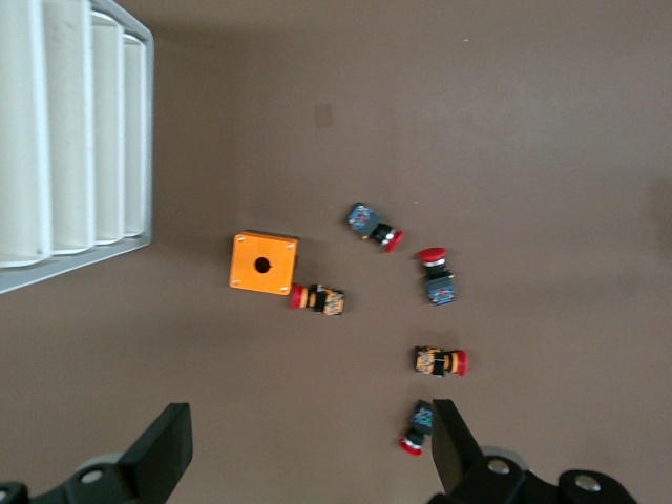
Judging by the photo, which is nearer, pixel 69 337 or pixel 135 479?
pixel 135 479

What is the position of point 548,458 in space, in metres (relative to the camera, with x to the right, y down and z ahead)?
(0.340, 0.328, 0.654)

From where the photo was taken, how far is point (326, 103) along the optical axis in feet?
1.823

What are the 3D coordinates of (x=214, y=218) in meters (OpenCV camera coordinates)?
(-0.178, -0.054, 0.583)

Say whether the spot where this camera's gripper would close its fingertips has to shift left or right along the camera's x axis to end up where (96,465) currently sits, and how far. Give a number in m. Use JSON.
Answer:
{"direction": "left", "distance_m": 0.056}

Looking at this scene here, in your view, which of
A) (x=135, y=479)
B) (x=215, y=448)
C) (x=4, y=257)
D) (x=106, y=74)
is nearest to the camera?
(x=135, y=479)

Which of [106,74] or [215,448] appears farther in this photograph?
[215,448]

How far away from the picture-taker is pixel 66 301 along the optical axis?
60.1cm

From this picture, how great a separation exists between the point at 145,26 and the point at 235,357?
47.8 cm

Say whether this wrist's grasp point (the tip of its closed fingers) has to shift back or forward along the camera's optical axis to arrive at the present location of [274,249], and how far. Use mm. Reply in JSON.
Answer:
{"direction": "forward", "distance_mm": 369}

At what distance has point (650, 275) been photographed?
0.603 meters

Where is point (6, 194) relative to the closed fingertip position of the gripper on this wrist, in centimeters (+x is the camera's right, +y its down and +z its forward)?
(-28.2, -11.7, 19.1)

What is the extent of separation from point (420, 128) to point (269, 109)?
21.0 centimetres

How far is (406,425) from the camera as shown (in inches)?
25.26

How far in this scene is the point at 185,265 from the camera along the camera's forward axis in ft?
1.948

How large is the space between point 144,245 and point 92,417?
299 mm

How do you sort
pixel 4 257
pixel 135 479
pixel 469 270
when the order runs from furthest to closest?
pixel 469 270 → pixel 4 257 → pixel 135 479

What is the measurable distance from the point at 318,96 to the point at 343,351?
0.370m

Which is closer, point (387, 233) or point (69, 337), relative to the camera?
point (387, 233)

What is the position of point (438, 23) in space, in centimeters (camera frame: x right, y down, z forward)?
(13.2, -31.0, 53.8)

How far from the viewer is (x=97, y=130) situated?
1.510 feet

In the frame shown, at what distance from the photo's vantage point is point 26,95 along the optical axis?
34.9 centimetres

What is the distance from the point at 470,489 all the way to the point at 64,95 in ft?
1.583

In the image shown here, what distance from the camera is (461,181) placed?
1.889 ft

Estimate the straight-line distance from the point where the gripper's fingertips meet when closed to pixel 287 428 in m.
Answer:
0.525

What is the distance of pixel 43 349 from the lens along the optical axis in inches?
24.17

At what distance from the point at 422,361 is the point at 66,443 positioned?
57.6 cm
